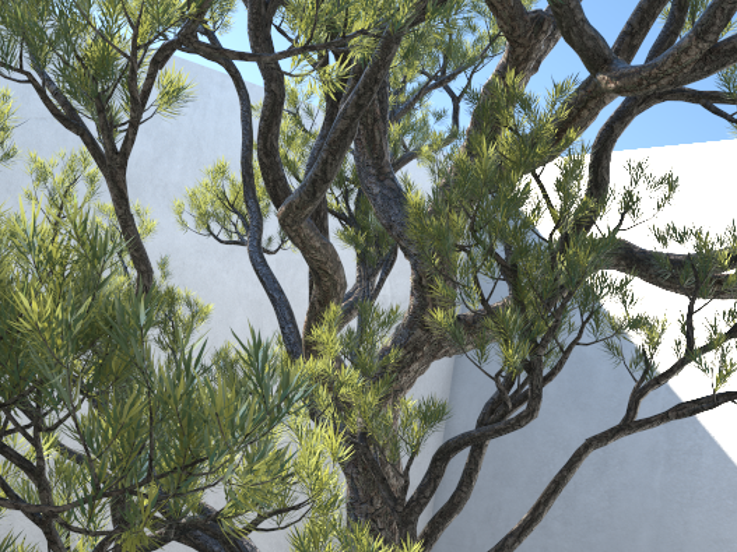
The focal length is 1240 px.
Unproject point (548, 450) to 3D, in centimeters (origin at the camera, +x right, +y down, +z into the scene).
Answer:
(88, 85, 608)

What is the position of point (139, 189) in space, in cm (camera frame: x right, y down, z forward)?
(-98, -37, 534)

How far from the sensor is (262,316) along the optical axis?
19.0 feet

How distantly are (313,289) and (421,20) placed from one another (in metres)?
0.59

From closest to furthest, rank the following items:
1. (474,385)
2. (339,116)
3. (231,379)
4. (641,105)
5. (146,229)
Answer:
(231,379), (339,116), (641,105), (146,229), (474,385)

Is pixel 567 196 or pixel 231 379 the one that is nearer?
pixel 231 379

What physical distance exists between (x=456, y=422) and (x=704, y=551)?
1.60 meters

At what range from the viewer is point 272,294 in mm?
2594

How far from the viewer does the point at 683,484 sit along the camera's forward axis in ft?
18.1

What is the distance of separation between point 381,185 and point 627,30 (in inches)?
21.0

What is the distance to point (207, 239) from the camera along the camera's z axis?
18.3 ft

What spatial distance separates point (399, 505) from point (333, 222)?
4305mm

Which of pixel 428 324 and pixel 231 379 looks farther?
pixel 428 324

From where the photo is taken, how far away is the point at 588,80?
6.34 feet

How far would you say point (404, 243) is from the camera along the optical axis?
2.25 m

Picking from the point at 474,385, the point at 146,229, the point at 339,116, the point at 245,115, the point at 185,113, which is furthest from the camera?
the point at 474,385

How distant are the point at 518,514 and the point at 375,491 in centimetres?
392

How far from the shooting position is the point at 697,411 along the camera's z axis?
174 centimetres

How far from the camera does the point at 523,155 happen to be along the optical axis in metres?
1.82

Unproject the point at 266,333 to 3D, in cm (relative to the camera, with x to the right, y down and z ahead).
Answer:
(-48, 27, 580)

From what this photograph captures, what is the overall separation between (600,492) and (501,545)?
4.18 m

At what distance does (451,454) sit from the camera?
1797 millimetres

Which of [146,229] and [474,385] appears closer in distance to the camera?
[146,229]
